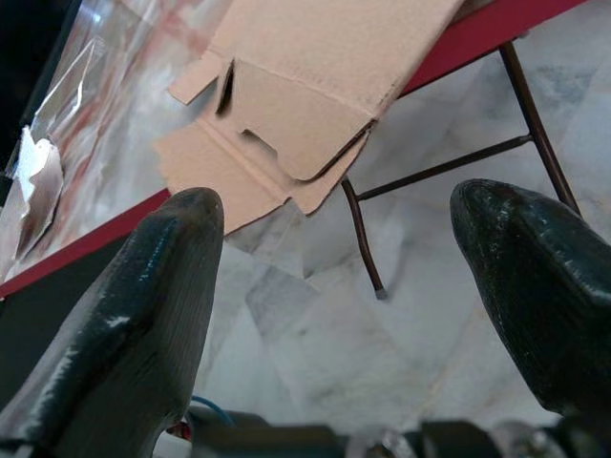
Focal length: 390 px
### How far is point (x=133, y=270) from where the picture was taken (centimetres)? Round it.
6 cm

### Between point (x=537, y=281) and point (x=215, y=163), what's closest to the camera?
Point (x=537, y=281)

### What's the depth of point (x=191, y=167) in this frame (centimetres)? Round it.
19 cm

